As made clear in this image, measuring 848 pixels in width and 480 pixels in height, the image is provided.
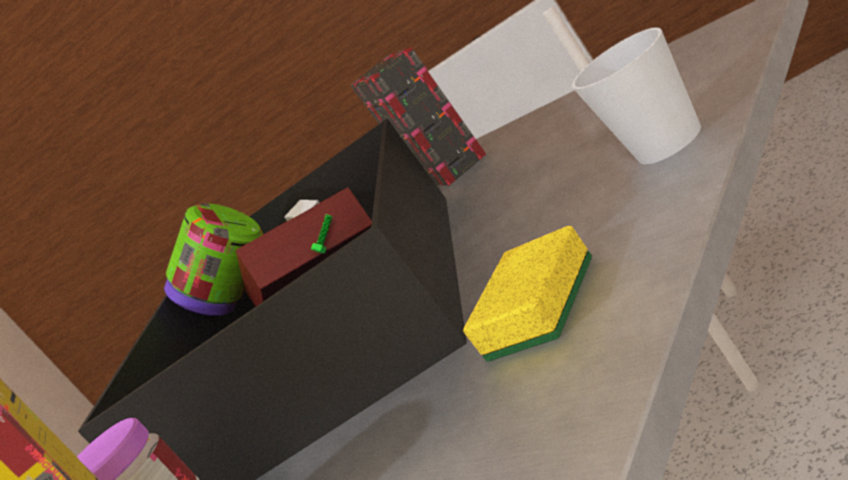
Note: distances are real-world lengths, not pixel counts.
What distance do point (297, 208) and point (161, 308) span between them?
18.4 centimetres

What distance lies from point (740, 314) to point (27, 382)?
3174mm

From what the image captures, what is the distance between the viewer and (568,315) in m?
0.653

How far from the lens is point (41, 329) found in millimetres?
4129

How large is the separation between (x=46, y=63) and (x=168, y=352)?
116.30 inches

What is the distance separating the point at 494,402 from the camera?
2.022 ft

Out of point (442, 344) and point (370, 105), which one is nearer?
point (442, 344)

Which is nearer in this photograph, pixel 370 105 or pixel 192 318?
pixel 192 318

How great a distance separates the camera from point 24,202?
3.829 meters

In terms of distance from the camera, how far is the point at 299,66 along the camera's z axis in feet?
10.951

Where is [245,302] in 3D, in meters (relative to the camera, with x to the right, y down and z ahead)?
(-0.221, 0.077, 1.133)

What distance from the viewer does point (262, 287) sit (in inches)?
35.74

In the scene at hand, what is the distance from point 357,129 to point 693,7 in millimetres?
1252

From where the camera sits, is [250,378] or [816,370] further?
[816,370]

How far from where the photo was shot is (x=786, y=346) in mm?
1919

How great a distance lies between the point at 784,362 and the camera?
1880 mm

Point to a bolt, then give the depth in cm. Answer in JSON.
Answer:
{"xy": [322, 235], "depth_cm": 92.1}

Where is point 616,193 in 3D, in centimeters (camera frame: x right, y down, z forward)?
(16.5, -4.0, 78.4)
